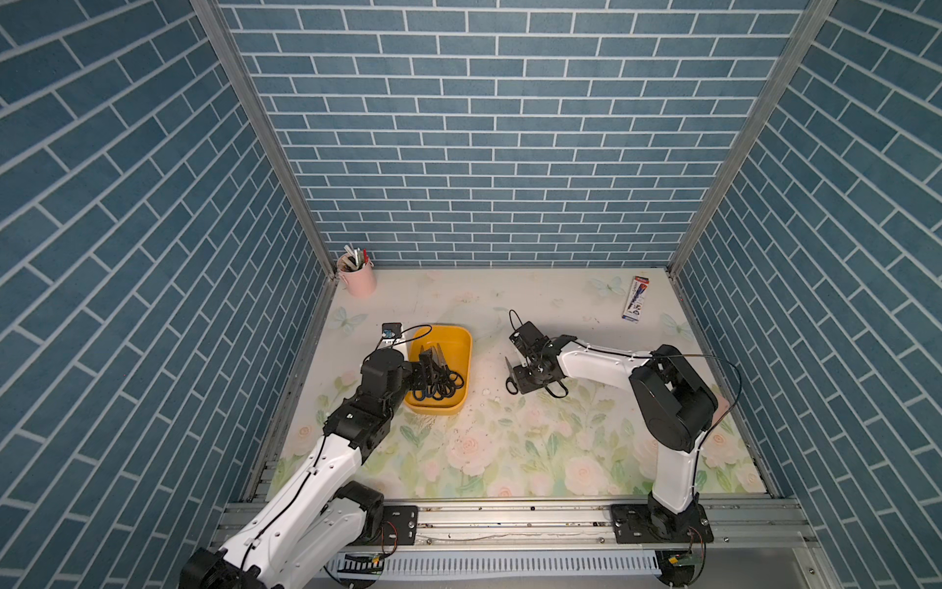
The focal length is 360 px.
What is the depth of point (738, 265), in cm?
96.2
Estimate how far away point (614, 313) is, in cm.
111.9
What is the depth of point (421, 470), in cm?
82.7
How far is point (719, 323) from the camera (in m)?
1.047
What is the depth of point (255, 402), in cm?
87.8
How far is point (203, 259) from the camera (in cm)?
71.8
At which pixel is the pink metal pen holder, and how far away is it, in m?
(363, 282), 1.102 m
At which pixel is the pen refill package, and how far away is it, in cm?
(632, 311), 110.4 cm
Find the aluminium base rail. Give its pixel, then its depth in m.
(507, 526), 0.766 m
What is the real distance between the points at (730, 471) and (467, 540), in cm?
61.2
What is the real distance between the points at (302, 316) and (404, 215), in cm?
43.7
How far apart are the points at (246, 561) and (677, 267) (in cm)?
131.4
